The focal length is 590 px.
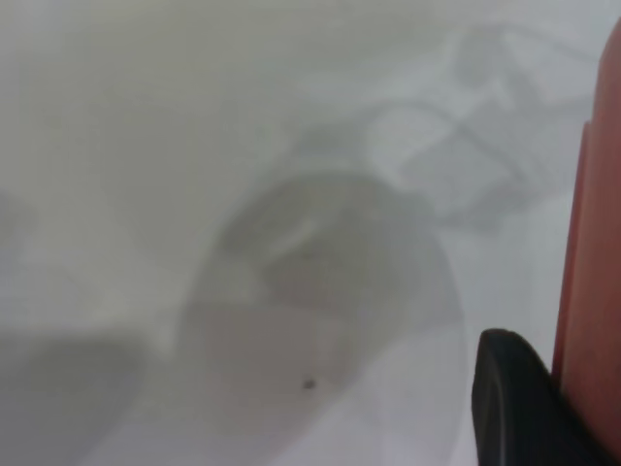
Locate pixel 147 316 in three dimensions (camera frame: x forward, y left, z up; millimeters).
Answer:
(270, 77, -35)

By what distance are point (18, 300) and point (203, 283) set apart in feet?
0.255

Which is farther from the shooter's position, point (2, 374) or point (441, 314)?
point (441, 314)

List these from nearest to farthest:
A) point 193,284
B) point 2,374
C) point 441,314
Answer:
point 2,374, point 193,284, point 441,314

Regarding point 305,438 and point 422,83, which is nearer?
point 305,438

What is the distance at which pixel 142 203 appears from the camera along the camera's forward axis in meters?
0.279

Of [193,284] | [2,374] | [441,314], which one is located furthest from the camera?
[441,314]

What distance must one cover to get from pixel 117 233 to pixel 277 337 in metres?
0.091

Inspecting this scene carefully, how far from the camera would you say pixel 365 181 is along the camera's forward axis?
33.6cm

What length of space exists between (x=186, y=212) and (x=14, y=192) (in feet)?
0.241

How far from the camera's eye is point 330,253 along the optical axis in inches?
12.46

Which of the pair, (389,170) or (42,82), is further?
(389,170)

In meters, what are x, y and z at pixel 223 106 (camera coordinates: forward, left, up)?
(0.307, 0.048, 0.069)

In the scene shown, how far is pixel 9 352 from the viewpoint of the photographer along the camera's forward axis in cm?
24.5

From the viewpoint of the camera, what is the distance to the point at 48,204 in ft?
0.858

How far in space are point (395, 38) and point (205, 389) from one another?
23.6 centimetres

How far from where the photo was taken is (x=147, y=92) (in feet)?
0.953

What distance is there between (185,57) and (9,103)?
0.086 meters

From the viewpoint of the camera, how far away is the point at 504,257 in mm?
368

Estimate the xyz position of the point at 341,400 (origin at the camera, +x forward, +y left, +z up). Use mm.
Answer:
(302, -12, -81)

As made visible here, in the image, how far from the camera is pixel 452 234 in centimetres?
35.5

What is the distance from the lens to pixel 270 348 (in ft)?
0.957

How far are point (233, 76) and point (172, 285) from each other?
11.6 cm
